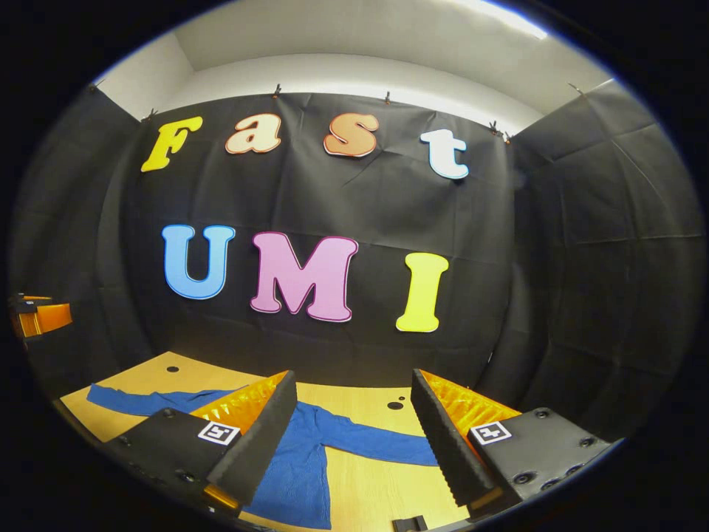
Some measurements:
the spot at [399, 404] depth from viewpoint (cm) = 69
lens-to-spot at [204, 276] distance (cm) = 75
depth of the spot at [409, 296] (cm) = 79
the spot at [248, 318] depth from viewpoint (cm) = 77
the spot at [309, 211] z distance from camera (cm) = 77
distance the spot at [409, 296] to the spot at [309, 211] (cm) = 47
